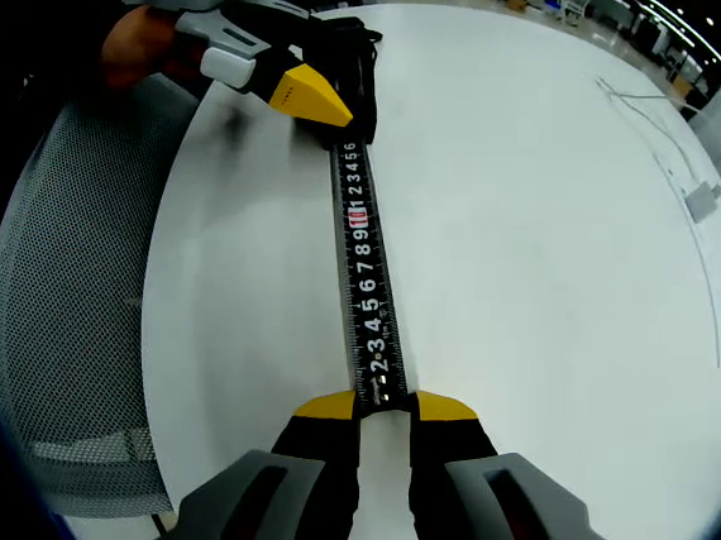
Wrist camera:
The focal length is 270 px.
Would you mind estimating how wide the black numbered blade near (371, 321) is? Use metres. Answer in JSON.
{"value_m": 0.022}

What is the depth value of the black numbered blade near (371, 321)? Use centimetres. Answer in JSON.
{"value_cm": 11.8}

